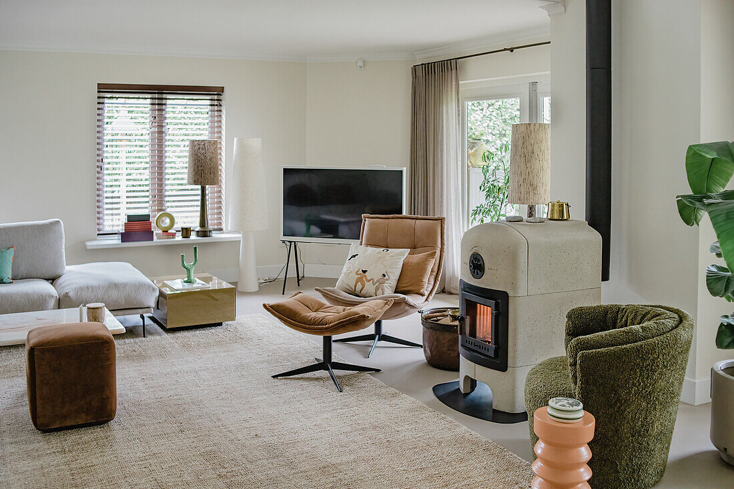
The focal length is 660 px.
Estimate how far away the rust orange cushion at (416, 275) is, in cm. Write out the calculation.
Edge pixels: (434, 250), (421, 295)
True span ≈ 32.4 cm
Span in the image = √((434 - 421)² + (295 - 250)²) = 47 px
Depth = focal length × true span / span in the image = 660 × 32.4 / 47 = 455.0 cm
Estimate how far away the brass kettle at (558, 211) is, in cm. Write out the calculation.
Edge pixels: (547, 210), (569, 210)
True span ≈ 12.4 cm
Span in the image = 569 - 547 = 22 px
Depth = focal length × true span / span in the image = 660 × 12.4 / 22 = 372.0 cm
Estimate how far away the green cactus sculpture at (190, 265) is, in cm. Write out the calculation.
Edge pixels: (193, 246), (193, 283)
True span ≈ 29.5 cm
Span in the image = 283 - 246 = 37 px
Depth = focal length × true span / span in the image = 660 × 29.5 / 37 = 526.2 cm
